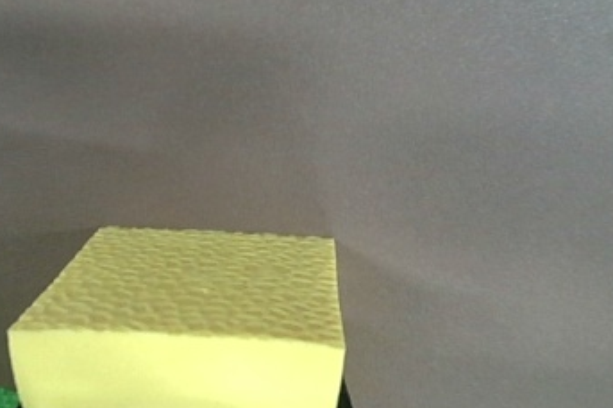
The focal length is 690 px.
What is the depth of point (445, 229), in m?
0.171
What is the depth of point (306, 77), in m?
0.166
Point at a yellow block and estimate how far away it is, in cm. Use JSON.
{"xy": [179, 358], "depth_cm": 11.9}
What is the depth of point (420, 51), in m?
0.162
